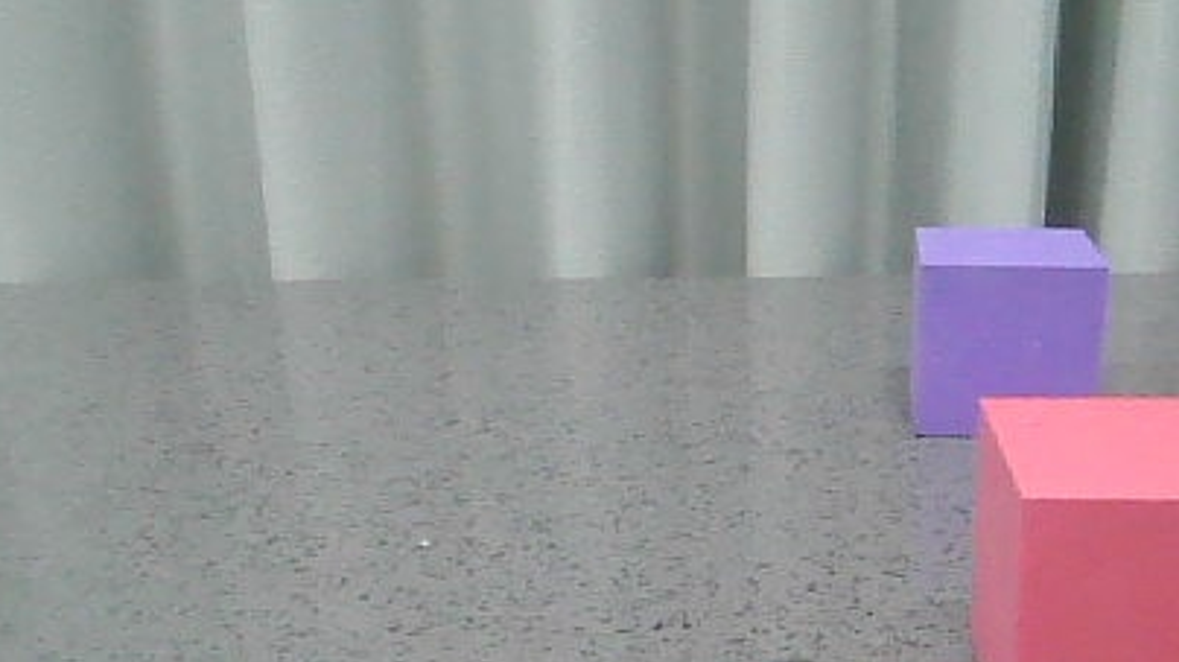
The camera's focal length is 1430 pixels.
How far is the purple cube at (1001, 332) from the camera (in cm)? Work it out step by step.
Physical size ≈ 6.2 cm
Opposite edges: (914, 332), (1104, 332)
Size in the image = 1104 - 914 = 190 px
Distance = focal length · physical size / size in the image = 1430 · 6.2 / 190 = 46.7 cm
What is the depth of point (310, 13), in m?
0.663
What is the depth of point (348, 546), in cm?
40.2
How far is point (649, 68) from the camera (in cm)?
69.0
